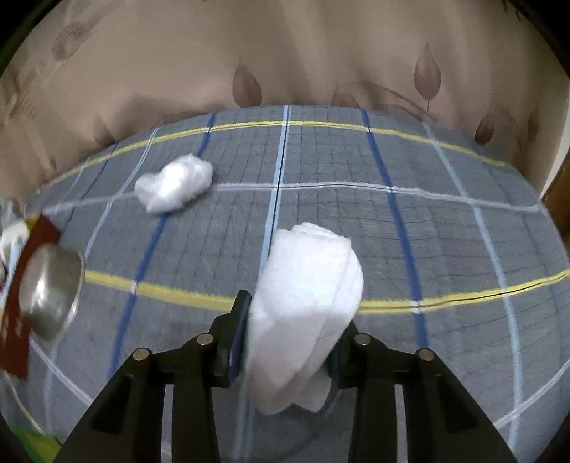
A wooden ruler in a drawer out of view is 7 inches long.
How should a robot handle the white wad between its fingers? Grip it lightly, because it looks soft and crumpled and could be squashed or torn.
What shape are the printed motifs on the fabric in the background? They are pointed leaf or teardrop shapes.
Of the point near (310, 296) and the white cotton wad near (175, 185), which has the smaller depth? the point near (310, 296)
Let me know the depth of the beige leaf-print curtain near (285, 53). 20.2 cm
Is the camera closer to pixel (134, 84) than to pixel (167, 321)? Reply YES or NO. NO
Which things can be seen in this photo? Two white crumpled wads, a plaid cloth, a leaf-patterned curtain, a shiny metallic object and black gripper fingers are in view.
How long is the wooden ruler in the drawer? 7 inches
